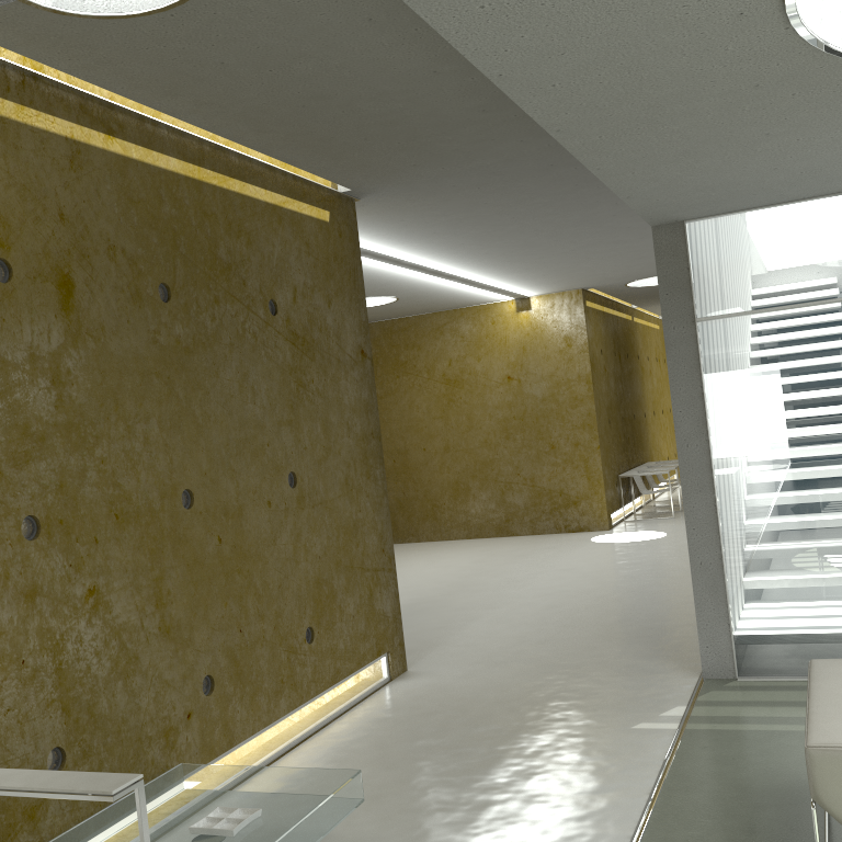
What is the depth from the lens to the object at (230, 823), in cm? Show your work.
Opposite edges: (189, 830), (262, 810)
Real size parallel to the image plane ≈ 27.4 cm
Size in pixels = √((262 − 189)² + (830 − 810)²) = 76 px
Focal length ≈ 970 px
Distance from the camera = focal length × real size ÷ size in pixels = 970 × 27.4 ÷ 76 = 349.7 cm
